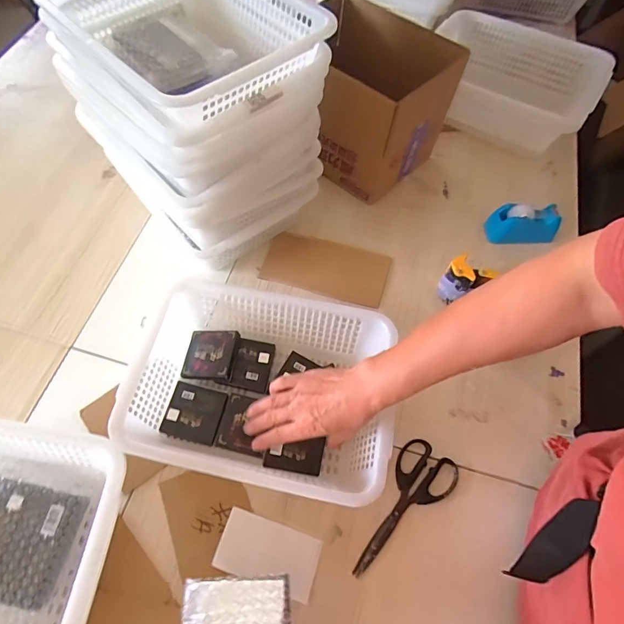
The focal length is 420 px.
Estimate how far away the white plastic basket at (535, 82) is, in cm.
91.5
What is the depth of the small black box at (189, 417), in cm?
62.2
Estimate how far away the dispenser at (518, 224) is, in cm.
77.6
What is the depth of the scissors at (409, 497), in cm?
57.1
